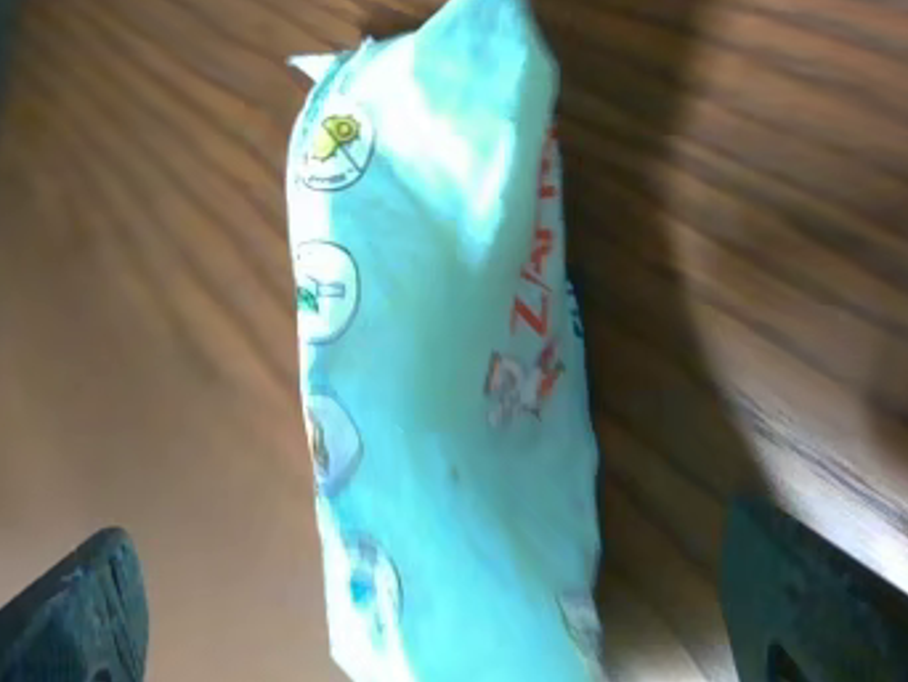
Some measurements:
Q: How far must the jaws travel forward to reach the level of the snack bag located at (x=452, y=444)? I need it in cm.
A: 2.2 cm
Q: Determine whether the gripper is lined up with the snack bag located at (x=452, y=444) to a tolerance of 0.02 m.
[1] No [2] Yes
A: [2] Yes
